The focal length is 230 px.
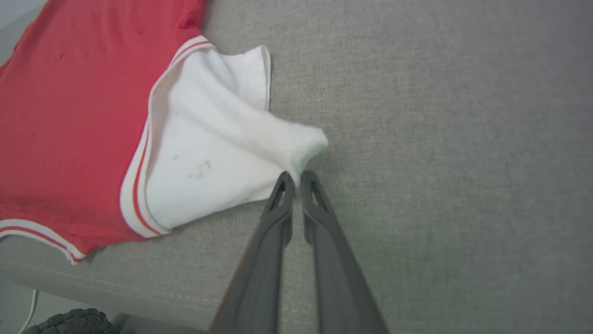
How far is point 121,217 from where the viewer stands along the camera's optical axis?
14.9cm

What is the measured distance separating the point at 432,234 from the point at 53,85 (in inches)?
13.59

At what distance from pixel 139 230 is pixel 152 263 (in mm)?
24

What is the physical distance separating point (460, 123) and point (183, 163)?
0.538 feet

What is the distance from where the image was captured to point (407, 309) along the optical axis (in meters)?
0.11

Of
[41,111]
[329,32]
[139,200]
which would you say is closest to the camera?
[139,200]

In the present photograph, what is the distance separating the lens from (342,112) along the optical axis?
140mm

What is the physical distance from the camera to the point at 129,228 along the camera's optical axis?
0.15 metres

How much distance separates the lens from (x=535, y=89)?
0.12 m

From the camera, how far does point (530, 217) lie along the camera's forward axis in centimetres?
10.2

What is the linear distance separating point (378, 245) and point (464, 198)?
0.161 ft

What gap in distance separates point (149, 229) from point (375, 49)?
18.8 cm

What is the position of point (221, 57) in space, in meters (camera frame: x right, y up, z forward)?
(-0.054, 0.079, 0.166)

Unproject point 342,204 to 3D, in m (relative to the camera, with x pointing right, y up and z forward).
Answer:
(0.026, -0.022, 0.124)

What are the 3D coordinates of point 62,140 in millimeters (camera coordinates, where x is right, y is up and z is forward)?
(-200, 21, 188)

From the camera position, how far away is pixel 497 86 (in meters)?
0.12

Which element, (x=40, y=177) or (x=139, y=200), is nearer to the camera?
(x=139, y=200)

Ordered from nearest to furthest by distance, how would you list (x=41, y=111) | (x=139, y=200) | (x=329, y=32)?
(x=139, y=200) → (x=329, y=32) → (x=41, y=111)

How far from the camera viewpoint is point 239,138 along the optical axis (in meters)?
0.13

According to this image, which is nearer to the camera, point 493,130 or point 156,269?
point 493,130

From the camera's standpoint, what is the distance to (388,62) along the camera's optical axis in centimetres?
14.4

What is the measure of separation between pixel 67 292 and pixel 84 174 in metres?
0.09

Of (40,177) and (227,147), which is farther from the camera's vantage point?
(40,177)
